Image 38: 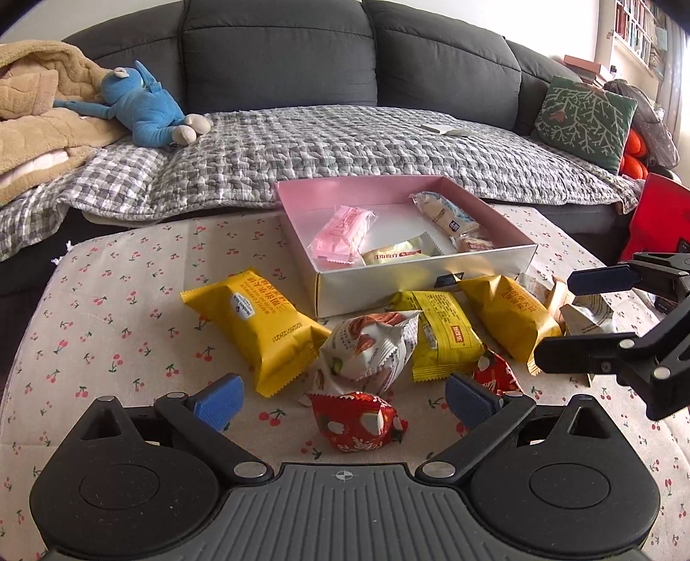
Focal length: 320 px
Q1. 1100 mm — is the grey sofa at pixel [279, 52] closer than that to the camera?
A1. yes

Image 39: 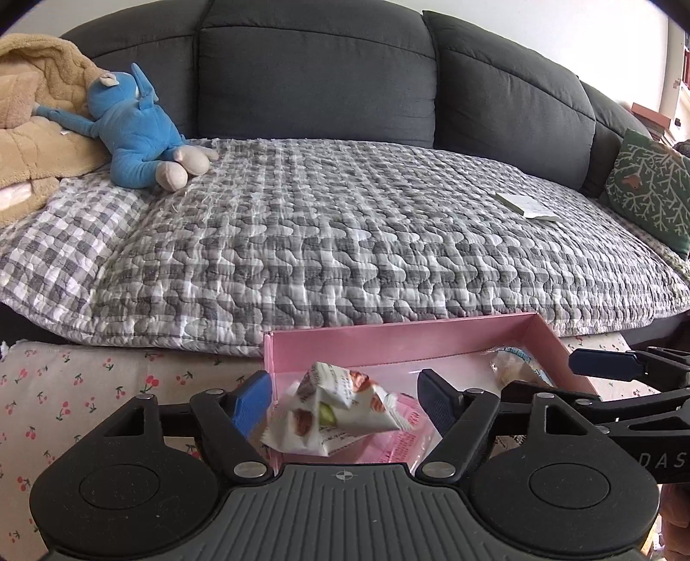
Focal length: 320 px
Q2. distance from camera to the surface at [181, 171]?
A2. 398 mm

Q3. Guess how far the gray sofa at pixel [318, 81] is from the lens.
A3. 572 mm

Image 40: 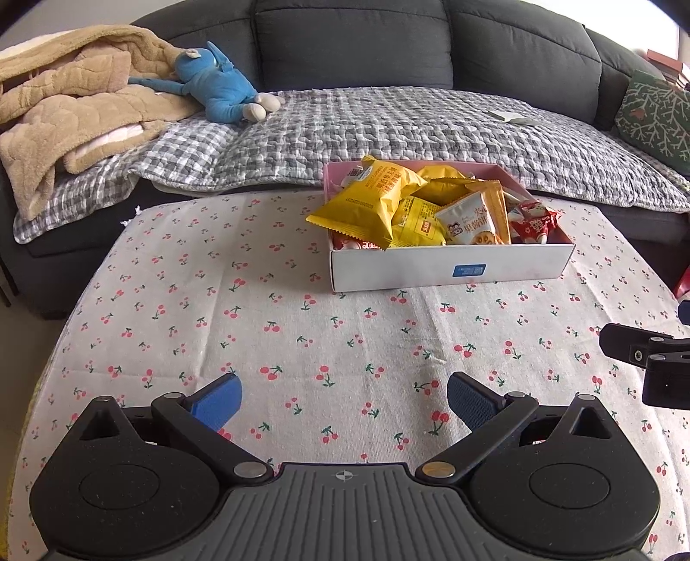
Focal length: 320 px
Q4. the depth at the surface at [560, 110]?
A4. 756 mm

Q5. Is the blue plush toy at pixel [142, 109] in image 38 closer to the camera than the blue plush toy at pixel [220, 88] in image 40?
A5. yes

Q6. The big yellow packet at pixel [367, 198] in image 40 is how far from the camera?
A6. 257 mm

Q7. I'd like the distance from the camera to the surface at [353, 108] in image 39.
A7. 610 mm

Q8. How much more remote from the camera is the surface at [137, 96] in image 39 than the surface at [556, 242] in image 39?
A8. 75 mm

